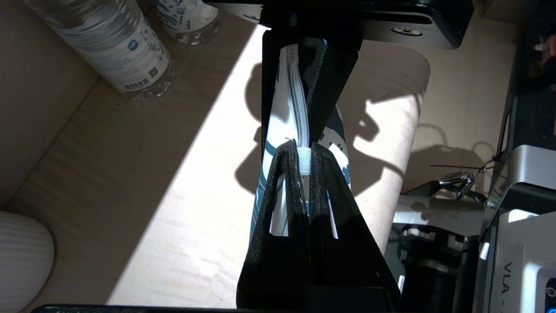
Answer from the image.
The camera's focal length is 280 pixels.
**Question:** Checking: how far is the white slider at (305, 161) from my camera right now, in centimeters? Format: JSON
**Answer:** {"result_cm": 11.4}

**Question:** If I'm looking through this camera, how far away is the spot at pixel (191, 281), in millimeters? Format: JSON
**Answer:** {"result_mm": 239}

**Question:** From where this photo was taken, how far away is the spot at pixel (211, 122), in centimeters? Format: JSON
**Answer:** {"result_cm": 29.4}

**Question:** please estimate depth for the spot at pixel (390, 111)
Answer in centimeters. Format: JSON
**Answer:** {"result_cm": 28.2}

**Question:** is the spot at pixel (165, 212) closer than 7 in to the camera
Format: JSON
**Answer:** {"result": false}

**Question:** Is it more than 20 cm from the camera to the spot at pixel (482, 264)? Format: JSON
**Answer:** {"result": true}

